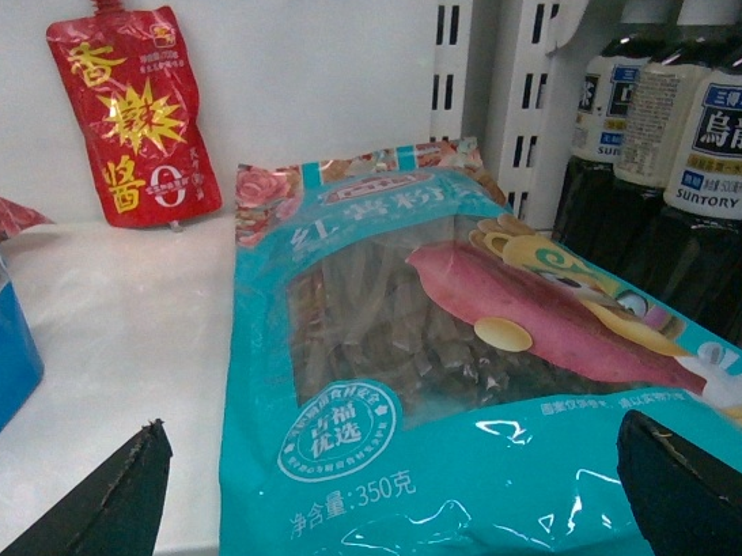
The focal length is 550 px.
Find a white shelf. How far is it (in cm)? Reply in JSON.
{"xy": [127, 337], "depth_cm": 29.5}
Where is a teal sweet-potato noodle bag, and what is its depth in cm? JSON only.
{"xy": [464, 393], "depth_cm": 17.9}
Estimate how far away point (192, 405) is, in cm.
24.3
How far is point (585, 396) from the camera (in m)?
0.17
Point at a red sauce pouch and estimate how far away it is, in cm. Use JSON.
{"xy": [132, 113], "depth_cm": 40.1}
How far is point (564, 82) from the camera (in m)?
0.44
